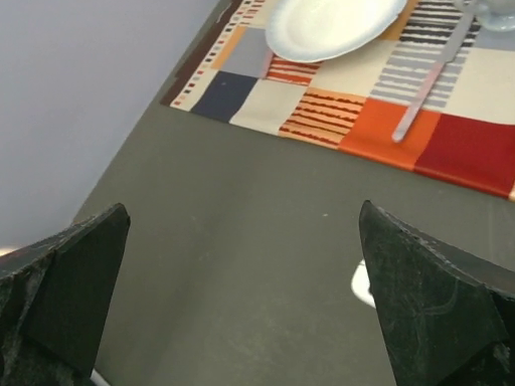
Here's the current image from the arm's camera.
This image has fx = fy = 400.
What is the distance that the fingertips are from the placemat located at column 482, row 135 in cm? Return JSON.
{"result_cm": 35.9}
